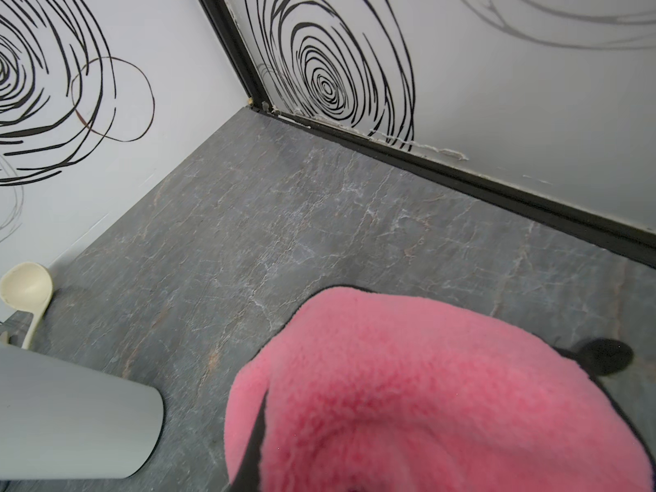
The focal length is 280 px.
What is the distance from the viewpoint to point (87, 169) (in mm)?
421

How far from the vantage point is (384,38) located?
0.279 metres

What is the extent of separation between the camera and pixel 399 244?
0.246 metres

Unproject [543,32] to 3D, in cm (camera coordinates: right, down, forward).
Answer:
(13.7, -12.9, 19.7)

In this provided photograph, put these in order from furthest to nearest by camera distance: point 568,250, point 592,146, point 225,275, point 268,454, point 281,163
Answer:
1. point 281,163
2. point 225,275
3. point 592,146
4. point 568,250
5. point 268,454

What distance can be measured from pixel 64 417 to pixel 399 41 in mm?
386

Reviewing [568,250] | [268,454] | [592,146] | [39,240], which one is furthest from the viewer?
[39,240]

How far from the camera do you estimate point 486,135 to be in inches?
10.93

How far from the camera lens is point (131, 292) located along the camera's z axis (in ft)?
1.083

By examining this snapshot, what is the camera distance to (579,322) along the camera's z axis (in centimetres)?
18.2

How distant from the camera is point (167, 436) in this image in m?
0.215

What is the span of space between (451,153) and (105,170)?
538 mm

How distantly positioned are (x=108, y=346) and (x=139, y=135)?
0.341 meters

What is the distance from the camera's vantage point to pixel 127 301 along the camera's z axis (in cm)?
32.2

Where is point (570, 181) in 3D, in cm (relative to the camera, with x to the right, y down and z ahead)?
(19.8, -5.0, 25.5)

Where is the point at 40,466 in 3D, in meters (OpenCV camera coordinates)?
(-0.181, 0.130, 0.151)

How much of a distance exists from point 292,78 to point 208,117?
0.187 metres

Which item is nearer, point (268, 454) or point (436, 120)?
point (268, 454)

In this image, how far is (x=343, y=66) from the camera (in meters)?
0.345

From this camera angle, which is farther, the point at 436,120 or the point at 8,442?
the point at 436,120

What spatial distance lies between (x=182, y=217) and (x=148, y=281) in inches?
3.89

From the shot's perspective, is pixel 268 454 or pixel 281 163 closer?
pixel 268 454

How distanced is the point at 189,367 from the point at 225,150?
1.071 ft
